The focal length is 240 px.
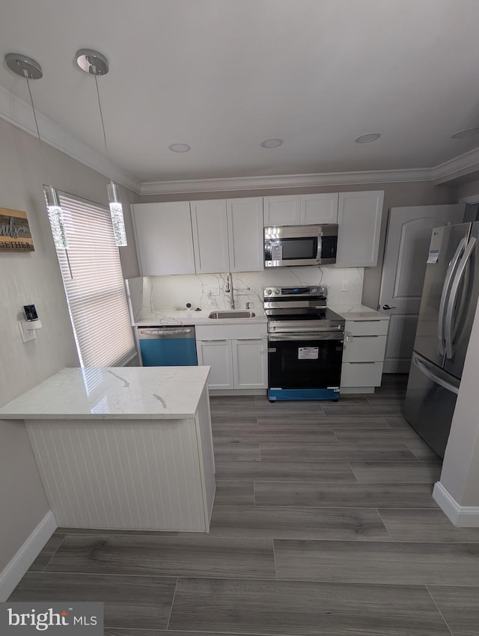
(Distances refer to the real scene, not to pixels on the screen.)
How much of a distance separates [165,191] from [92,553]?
10.6 ft

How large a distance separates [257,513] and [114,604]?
32.7 inches

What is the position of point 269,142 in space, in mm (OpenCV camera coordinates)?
(242, -1399, 1943)

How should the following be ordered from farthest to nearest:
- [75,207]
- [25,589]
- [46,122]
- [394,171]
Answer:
[394,171]
[75,207]
[46,122]
[25,589]

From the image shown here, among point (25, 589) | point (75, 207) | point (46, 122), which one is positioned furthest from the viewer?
point (75, 207)

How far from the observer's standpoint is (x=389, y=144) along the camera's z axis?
2035 millimetres

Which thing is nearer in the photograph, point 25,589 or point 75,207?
point 25,589

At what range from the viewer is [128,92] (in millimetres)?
1309

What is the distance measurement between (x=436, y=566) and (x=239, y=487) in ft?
3.74

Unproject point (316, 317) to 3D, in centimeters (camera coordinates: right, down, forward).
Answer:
(85, 0, 271)

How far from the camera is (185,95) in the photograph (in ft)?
4.44

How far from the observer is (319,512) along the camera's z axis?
1.57 meters

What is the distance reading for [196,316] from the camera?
296 centimetres

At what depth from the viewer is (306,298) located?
120 inches

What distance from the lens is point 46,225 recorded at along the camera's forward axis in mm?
1573

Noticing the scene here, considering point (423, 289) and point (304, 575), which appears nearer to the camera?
point (304, 575)

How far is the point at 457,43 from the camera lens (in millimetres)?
1064

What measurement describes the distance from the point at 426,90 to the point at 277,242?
1.50m

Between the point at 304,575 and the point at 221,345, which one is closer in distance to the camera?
the point at 304,575

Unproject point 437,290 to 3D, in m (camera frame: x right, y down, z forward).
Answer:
(1.55, -0.21, 1.90)

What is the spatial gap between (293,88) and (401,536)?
2.60m

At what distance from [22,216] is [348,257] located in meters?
2.85

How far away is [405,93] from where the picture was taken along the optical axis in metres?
1.39
